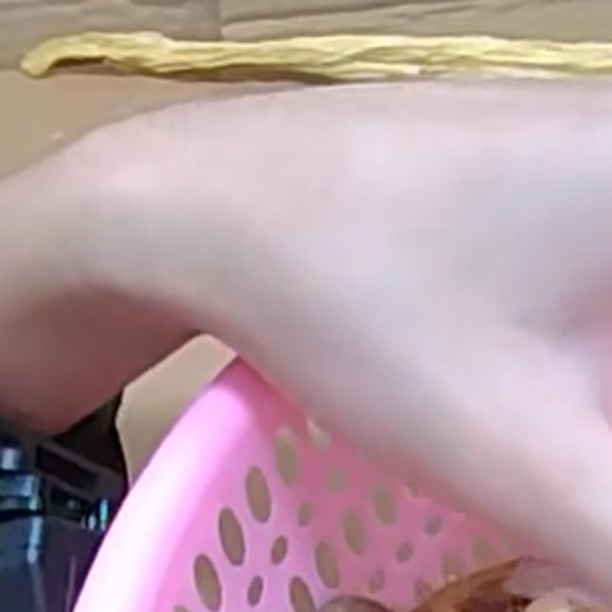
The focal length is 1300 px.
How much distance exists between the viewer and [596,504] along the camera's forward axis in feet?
0.583

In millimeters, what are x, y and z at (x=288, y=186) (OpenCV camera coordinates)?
(-2, -18, 194)

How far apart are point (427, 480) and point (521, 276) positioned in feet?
0.113

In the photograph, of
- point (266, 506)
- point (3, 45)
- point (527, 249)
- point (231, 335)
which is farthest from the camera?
point (3, 45)

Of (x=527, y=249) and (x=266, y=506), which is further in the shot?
(x=266, y=506)

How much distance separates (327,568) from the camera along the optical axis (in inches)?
9.65

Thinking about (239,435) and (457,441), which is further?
(239,435)

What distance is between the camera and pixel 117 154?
0.210 metres

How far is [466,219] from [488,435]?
0.101 feet

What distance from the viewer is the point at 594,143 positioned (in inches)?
7.17

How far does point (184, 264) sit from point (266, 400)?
1.29 inches

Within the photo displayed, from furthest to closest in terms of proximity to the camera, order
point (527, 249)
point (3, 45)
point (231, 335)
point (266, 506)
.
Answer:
1. point (3, 45)
2. point (266, 506)
3. point (231, 335)
4. point (527, 249)

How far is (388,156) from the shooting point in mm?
192

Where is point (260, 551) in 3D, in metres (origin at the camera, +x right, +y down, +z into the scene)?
(-0.008, 0.043, 0.225)

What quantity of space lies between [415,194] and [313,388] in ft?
0.110

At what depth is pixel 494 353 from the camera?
18.2cm

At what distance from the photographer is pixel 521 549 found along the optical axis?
0.276m

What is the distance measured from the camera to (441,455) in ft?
0.618

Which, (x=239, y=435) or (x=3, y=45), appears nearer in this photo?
(x=239, y=435)

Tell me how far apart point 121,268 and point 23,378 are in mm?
40

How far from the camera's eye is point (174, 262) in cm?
20.1

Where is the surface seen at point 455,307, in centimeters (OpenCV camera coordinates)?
(2.1, 0.0, 18.3)

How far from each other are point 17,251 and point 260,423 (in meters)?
0.049
